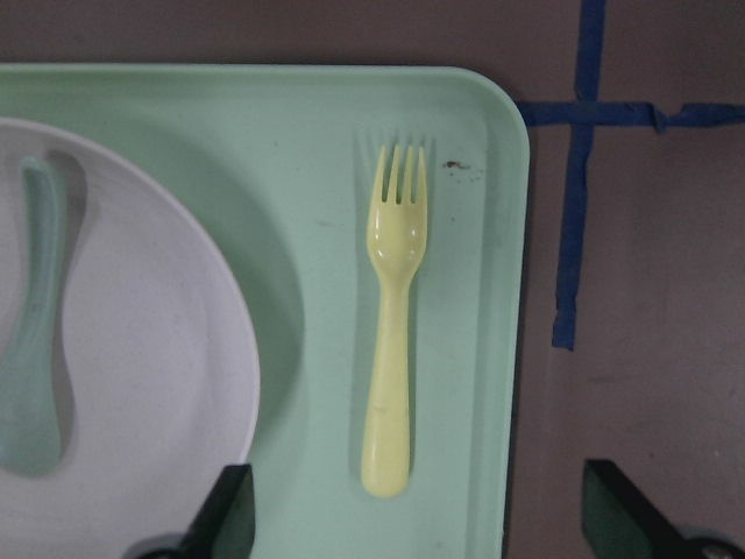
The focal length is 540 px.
tcp to the pale green rectangular tray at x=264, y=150 along the approach axis, how far
0.077 metres more.

In which direction and by how much should the end effector translate sideways to align with the pale green rectangular tray?
About 0.059 metres left.

What lateral correction lines the TCP up with the pale yellow fork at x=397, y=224?
Probably 0.003 metres left.

how far the grey-green spoon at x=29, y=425 from gripper fingers
About 0.190 metres from the grey-green spoon.

Forward gap along the gripper's pointing direction between gripper tips and the pale yellow fork?
The pale yellow fork is 0.071 metres ahead.

